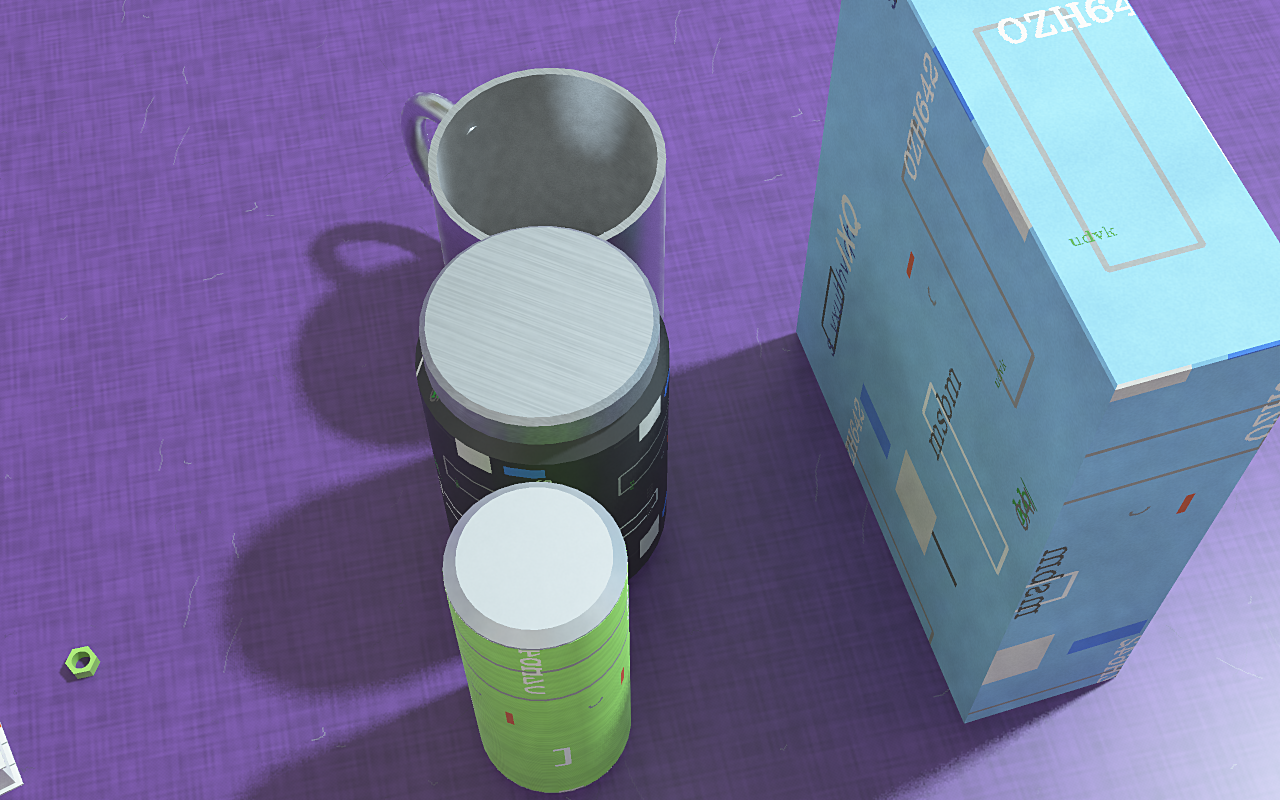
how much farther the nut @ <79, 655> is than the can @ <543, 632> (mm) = 137
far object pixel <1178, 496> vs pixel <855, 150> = pixel <855, 150>
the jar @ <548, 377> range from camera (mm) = 517
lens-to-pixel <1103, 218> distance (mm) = 429
